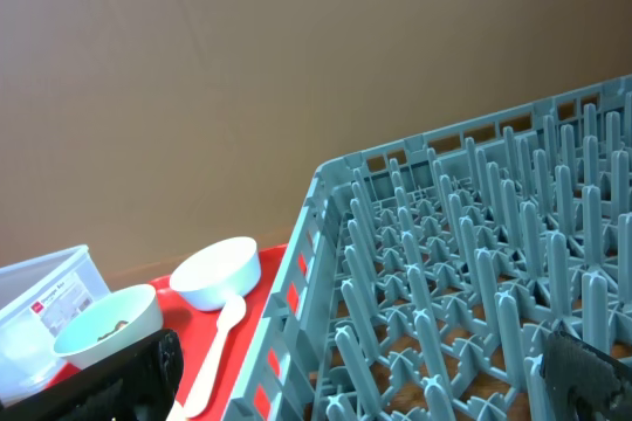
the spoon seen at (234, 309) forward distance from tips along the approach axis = 0.293 metres
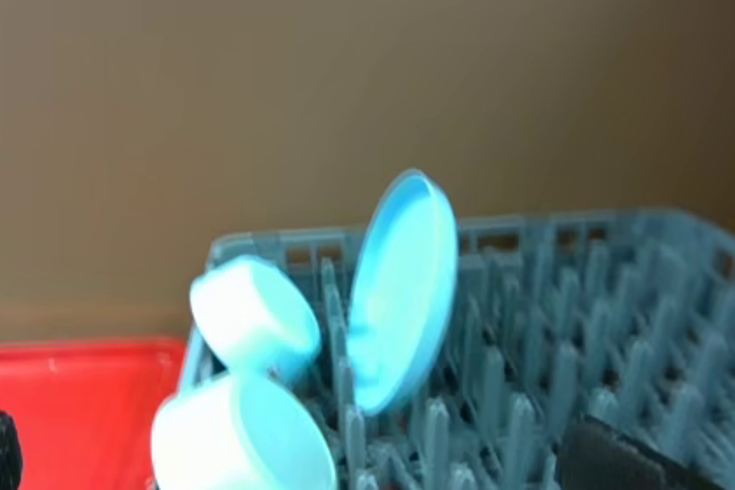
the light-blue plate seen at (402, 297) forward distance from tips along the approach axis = 0.335 metres
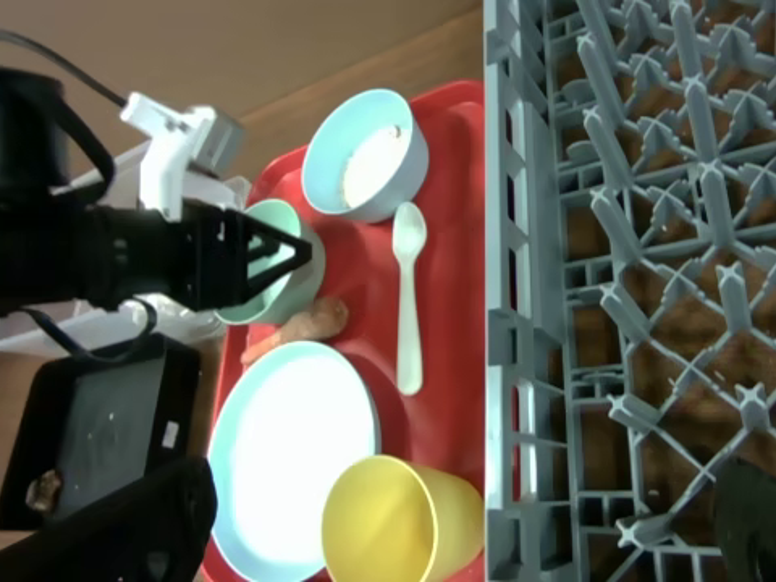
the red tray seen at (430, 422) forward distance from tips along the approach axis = 0.230 metres
